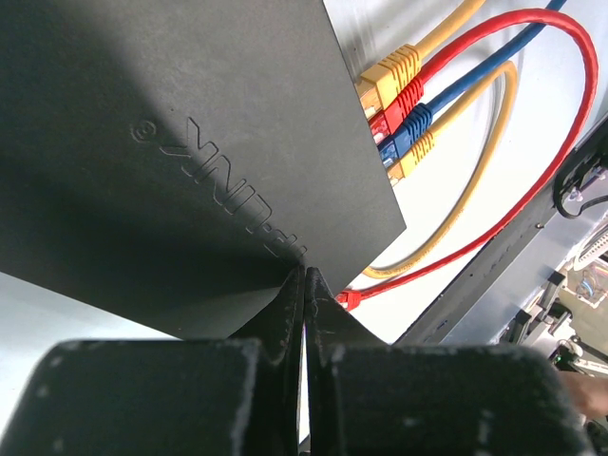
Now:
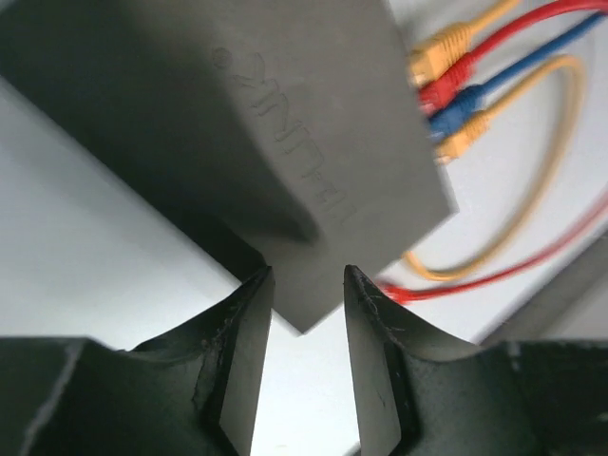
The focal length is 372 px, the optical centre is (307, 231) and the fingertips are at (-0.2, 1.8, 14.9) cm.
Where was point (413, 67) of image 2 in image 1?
[362, 100]
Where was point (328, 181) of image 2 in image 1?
[277, 231]
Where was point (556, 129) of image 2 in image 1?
[492, 127]
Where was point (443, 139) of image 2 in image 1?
[391, 164]
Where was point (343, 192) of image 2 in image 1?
[294, 236]
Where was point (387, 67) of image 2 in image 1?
[337, 110]
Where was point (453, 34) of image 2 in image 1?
[402, 61]
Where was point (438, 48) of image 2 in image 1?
[387, 78]
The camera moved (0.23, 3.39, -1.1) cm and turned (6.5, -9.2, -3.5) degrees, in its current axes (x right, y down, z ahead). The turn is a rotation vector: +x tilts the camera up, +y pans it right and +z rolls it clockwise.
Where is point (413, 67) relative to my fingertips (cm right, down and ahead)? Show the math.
Match in image 1: (362, 100)
Lens distortion: small
Corrected for the turn = (362, 100) rotated by (-6.5, 9.2, 3.5) degrees = (429, 147)
Disparity in y = 147 - 67 = 80 px
Pixels from centre = 147 - 231 = -84 px
Depth = (focal length * move down - pixels from centre * move ahead) / disparity = (372 * 3.39 - (-84) * (-1.1)) / 80 = (1261.08 - 92.4) / 80 = 1168.68 / 80 = 14.6 cm
Right of the camera = (x - centre x) * depth / focal length = (413 - 307) * 14.6 / 372 = 4.2 cm
Down from the camera = (y - centre y) * depth / focal length = (67 - 231) * 14.6 / 372 = -6.4 cm
From the fingertips = (right, down, depth) - fingertips = (4.2, -6.4, 14.6) - (-0.2, 1.8, 14.9) = (4.4, -8.2, -0.3) cm
Would the fingertips close on that exact spot? no
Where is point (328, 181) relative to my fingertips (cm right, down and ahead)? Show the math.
Match in image 1: (277, 231)
Lens distortion: small
Corrected for the turn = (277, 231) rotated by (-6.5, 9.2, 3.5) degrees = (336, 273)
Disparity in y = 273 - 181 = 92 px
Pixels from centre = 273 - 231 = 42 px
Depth = (focal length * move down - pixels from centre * move ahead) / disparity = (372 * 3.39 - 42 * (-1.1)) / 92 = (1261.08 - (-46.2)) / 92 = 1307.28 / 92 = 14.2 cm
Right of the camera = (x - centre x) * depth / focal length = (328 - 307) * 14.2 / 372 = 0.8 cm
Down from the camera = (y - centre y) * depth / focal length = (181 - 231) * 14.2 / 372 = -1.9 cm
From the fingertips = (right, down, depth) - fingertips = (0.8, -1.9, 14.2) - (-0.2, 1.8, 14.9) = (1.0, -3.7, -0.7) cm
Would the fingertips close on that exact spot? no
